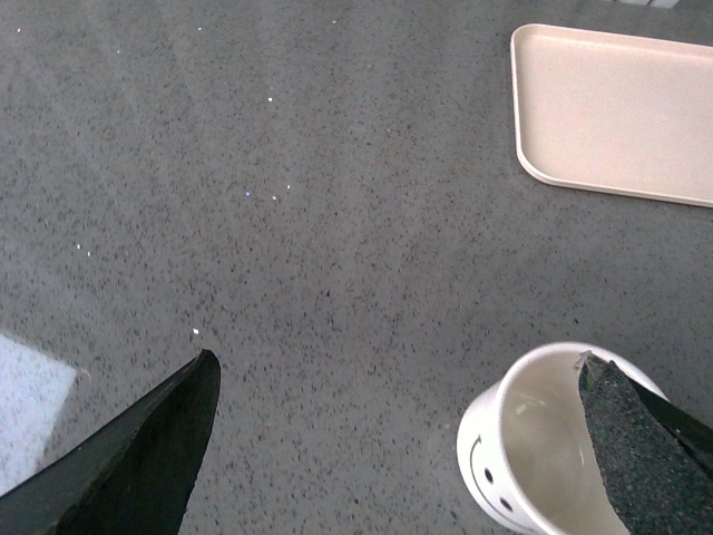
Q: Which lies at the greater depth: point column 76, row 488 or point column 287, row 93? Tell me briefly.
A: Point column 287, row 93 sits farther back.
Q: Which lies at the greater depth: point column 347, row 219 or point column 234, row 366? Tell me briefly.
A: Point column 347, row 219 sits farther back.
